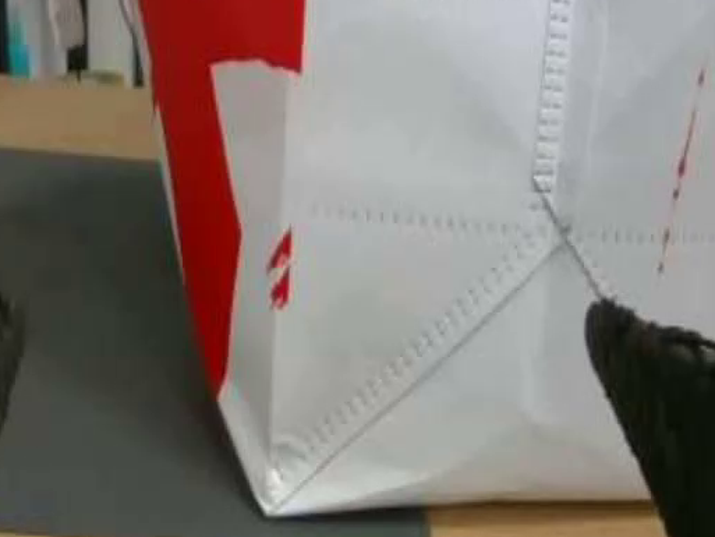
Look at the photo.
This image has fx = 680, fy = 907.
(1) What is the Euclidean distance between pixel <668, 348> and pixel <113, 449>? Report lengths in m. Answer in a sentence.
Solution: The direct distance between pixel <668, 348> and pixel <113, 449> works out to 0.242 meters.
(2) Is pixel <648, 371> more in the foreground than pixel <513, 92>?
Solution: Yes.
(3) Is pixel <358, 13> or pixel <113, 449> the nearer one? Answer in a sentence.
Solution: Of pixel <358, 13> and pixel <113, 449>, the camera is closer to pixel <358, 13>.
